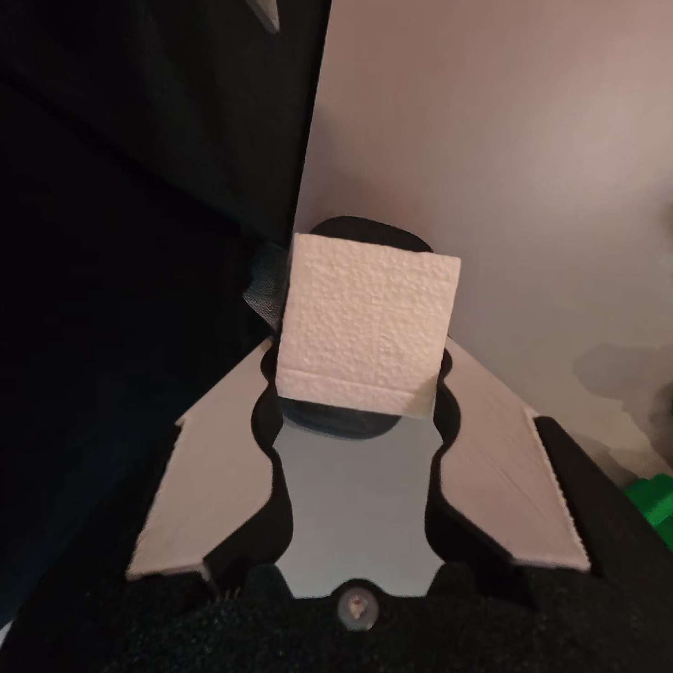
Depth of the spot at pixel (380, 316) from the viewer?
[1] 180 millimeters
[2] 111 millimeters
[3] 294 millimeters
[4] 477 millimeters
[2]
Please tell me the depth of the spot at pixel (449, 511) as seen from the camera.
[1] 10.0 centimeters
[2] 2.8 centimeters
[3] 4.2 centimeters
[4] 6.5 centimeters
[4]
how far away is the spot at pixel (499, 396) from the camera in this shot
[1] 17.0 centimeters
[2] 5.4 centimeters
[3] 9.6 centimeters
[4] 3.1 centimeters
[3]
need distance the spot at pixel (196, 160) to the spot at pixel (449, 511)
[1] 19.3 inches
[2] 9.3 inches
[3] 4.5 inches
[2]
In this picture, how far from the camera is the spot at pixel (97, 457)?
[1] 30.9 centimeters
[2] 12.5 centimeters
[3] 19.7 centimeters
[3]
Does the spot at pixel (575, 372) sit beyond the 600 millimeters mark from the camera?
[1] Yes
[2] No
[2]
